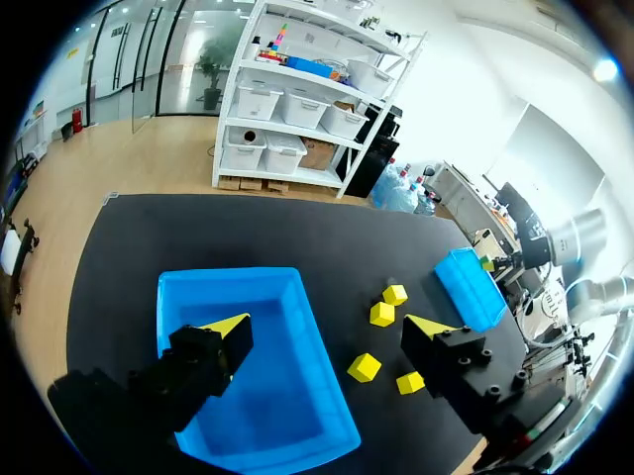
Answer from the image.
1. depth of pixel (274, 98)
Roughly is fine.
~41 in.
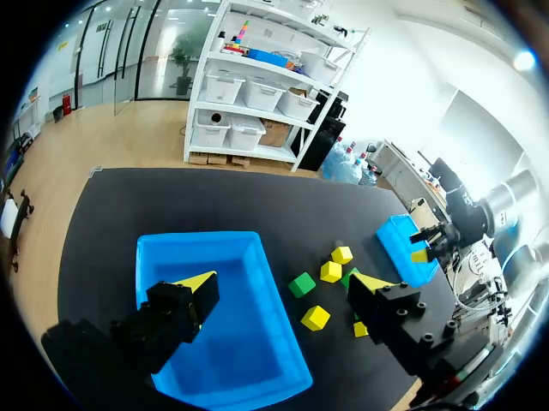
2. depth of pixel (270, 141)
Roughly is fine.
~67 in.
